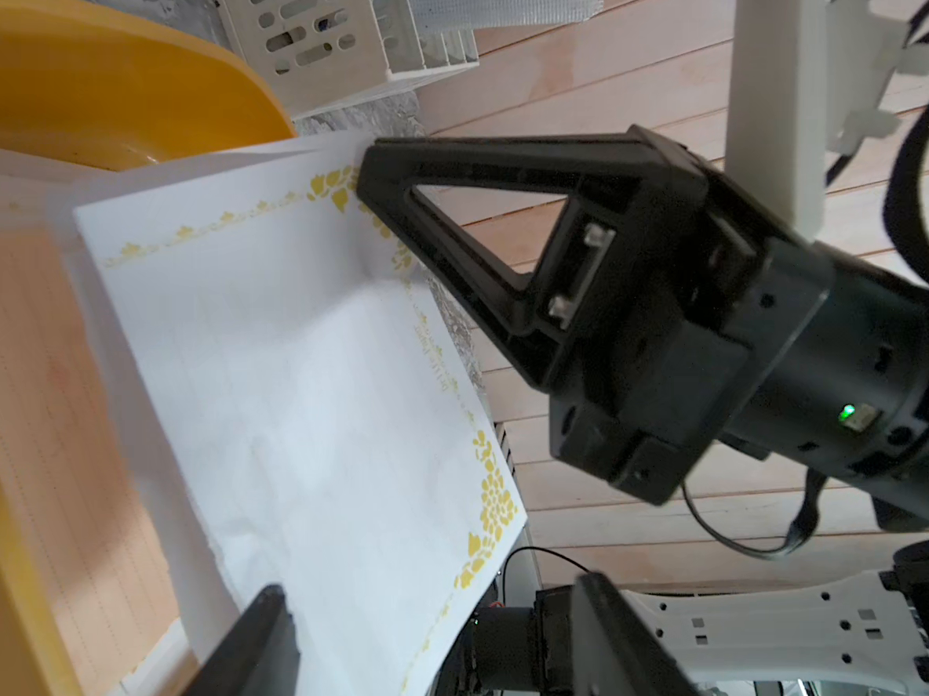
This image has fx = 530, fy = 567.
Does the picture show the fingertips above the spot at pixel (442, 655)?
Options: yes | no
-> yes
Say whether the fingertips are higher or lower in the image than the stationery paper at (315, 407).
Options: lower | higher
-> lower
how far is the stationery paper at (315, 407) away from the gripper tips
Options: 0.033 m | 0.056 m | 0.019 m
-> 0.056 m
